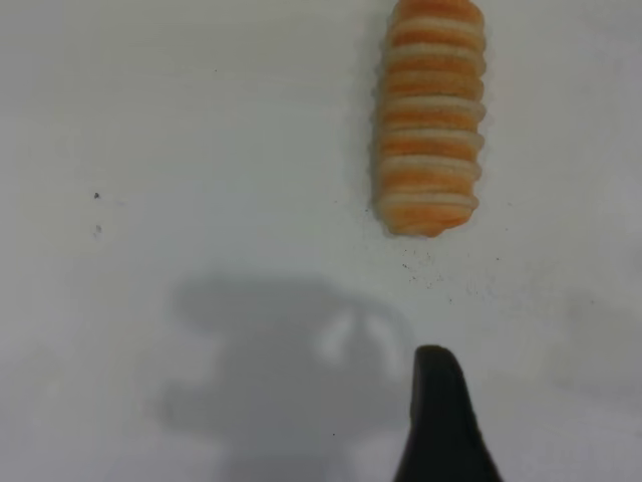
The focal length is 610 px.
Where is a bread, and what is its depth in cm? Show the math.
Position in the image: (431, 112)
Edge pixels: (377, 115), (480, 119)
Apparent size = sqrt((480 - 377)**2 + (119 - 115)**2) = 103 px
True size ~ 5.6 cm
Distance from the camera = focal length * true size / apparent size = 610 * 5.6 / 103 = 33.2 cm
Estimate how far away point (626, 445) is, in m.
0.353
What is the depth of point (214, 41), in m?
0.371
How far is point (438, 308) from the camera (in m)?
0.357
